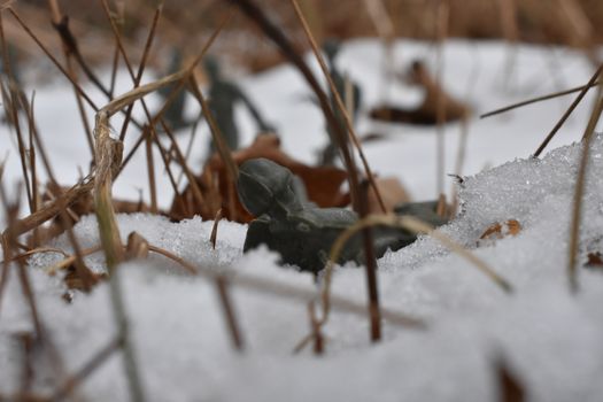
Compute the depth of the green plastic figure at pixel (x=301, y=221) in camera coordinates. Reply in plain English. The green plastic figure at pixel (x=301, y=221) lies at roughly 0.198 meters from the camera.
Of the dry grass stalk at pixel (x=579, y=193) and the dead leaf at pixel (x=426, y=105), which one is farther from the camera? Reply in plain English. In this photo, of the dead leaf at pixel (x=426, y=105) and the dry grass stalk at pixel (x=579, y=193), the more distant one is the dead leaf.
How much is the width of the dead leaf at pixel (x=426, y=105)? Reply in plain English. The span of the dead leaf at pixel (x=426, y=105) from edge to edge is 0.028 meters.
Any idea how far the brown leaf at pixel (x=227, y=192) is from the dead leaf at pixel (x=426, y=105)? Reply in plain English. The actual distance between the brown leaf at pixel (x=227, y=192) and the dead leaf at pixel (x=426, y=105) is close to 0.241 meters.
